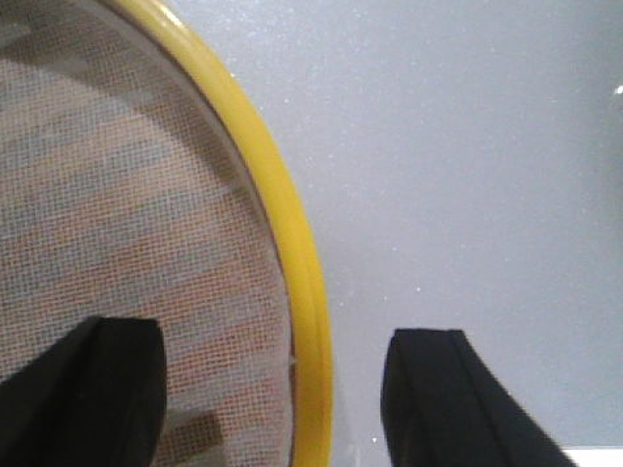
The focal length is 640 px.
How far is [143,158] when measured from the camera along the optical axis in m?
0.172

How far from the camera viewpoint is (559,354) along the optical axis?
190 mm

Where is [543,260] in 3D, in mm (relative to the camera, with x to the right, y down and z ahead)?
(67, 8, 192)

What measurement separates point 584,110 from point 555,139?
12 millimetres

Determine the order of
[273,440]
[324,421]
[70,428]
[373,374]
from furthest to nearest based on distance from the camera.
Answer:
[373,374], [273,440], [324,421], [70,428]

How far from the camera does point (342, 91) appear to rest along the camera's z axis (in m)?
0.196

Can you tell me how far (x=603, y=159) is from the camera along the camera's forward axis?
19.4 centimetres

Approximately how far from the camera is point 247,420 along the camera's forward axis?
0.162 m

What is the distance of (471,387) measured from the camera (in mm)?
98

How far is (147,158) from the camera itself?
171 mm

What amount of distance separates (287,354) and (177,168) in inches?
2.25

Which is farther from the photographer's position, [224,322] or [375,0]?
[375,0]

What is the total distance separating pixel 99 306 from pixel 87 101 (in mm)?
56

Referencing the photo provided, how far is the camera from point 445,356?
106 mm

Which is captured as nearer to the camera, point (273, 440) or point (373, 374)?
point (273, 440)

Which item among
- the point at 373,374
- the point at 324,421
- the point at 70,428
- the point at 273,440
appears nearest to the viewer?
the point at 70,428

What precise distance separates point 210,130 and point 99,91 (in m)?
0.036

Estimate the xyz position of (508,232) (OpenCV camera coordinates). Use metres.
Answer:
(0.057, 0.000, 0.192)

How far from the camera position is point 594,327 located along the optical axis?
7.49 inches

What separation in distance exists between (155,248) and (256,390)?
0.046m

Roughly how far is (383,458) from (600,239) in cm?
8.9

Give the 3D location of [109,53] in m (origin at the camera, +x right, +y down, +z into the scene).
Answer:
(-0.054, -0.048, 0.168)

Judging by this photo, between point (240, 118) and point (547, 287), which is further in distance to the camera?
point (547, 287)
